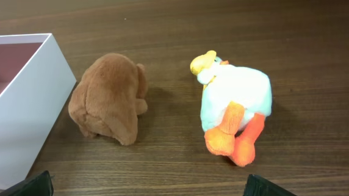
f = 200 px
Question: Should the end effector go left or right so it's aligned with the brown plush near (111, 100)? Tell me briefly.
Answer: left

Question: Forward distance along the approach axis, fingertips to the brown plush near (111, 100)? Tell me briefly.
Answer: 5.0 inches more.

